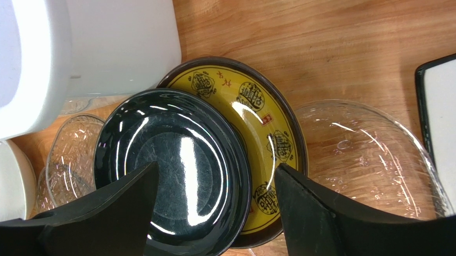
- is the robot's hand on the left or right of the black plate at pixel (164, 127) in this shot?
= right
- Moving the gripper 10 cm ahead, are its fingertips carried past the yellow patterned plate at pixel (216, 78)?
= yes
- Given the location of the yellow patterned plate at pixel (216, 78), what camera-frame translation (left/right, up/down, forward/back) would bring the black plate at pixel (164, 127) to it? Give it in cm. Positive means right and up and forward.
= (4.0, 3.5, -1.2)
